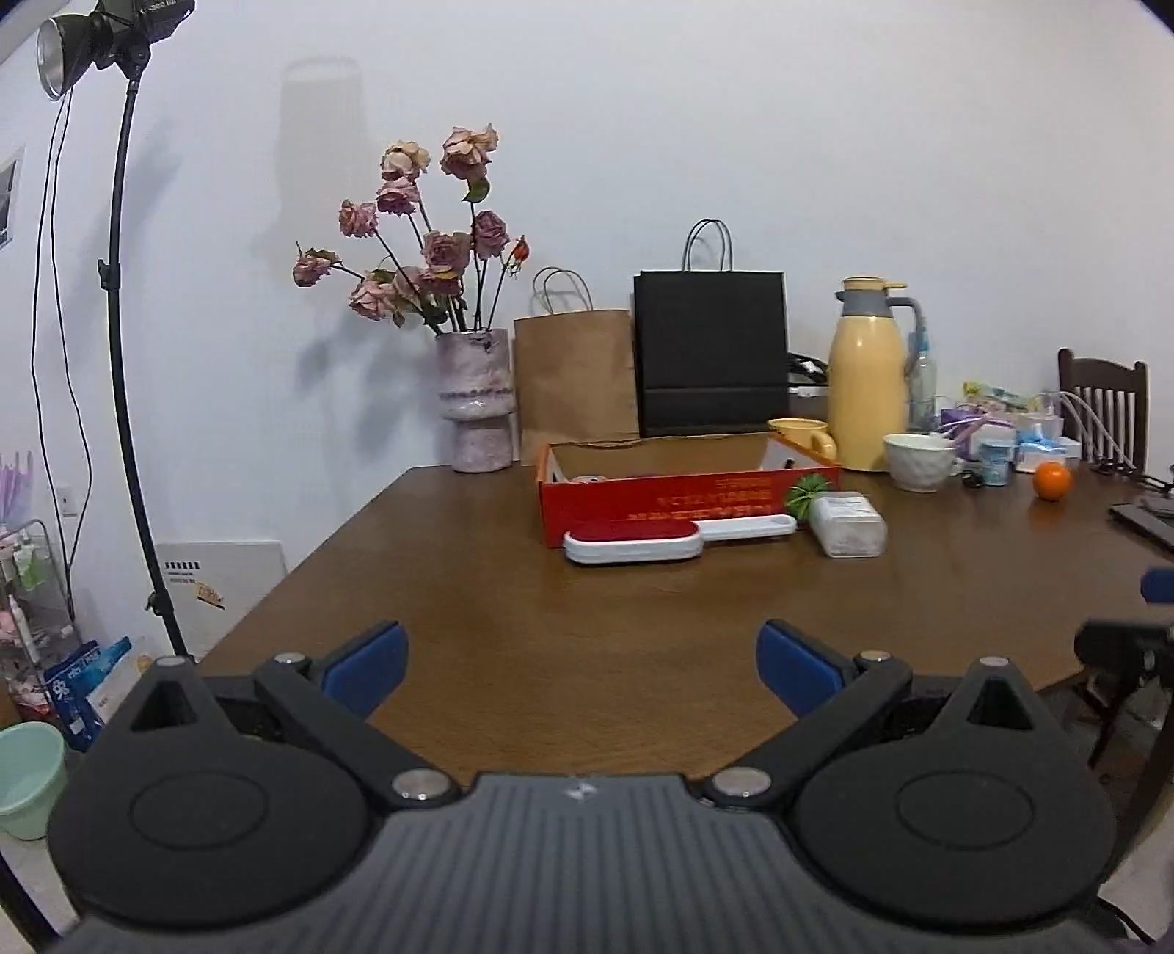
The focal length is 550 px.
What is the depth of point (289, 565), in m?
1.084
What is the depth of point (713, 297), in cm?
84.9
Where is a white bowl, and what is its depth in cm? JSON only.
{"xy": [921, 461], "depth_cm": 64.4}
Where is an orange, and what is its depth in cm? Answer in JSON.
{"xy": [1051, 481], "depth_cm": 56.9}
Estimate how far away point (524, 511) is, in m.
0.696
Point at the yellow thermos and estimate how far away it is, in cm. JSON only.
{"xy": [870, 382], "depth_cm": 75.3}
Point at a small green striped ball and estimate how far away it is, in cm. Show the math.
Position in the image: (808, 496)
Edges: (791, 516), (819, 474)
Size in the image = √((819 − 791)² + (516 − 474)²) = 50 px
Actual size ≈ 5.4 cm
Depth = focal length × actual size ÷ size in the image = 550 × 5.4 ÷ 50 = 59.4 cm
